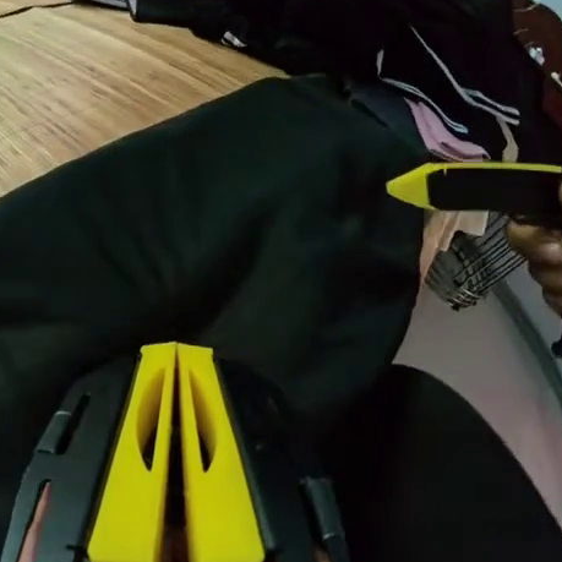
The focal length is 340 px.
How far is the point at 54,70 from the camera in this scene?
34.7 cm

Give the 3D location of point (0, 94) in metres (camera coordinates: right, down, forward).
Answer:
(-0.293, -0.239, 0.285)

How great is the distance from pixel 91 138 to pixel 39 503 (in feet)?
1.08

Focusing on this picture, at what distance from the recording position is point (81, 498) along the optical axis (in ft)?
0.17

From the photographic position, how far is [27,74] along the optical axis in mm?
326

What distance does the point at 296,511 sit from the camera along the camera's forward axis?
0.213ft

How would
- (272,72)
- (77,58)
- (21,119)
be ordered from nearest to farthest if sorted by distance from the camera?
(21,119) < (77,58) < (272,72)

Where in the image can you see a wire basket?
[475,265]

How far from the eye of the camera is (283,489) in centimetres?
7.0

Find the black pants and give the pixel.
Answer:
[71,272]

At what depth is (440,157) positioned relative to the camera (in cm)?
59.0

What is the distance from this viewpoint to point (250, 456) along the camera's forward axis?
76 mm

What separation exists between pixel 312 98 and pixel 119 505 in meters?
0.45

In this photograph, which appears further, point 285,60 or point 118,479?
point 285,60

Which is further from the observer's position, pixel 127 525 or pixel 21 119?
pixel 21 119

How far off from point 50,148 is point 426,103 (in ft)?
2.15

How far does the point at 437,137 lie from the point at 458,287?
1.08 m

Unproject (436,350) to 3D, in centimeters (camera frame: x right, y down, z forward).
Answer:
(63.6, 24.7, 134.7)

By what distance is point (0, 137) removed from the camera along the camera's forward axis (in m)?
0.25
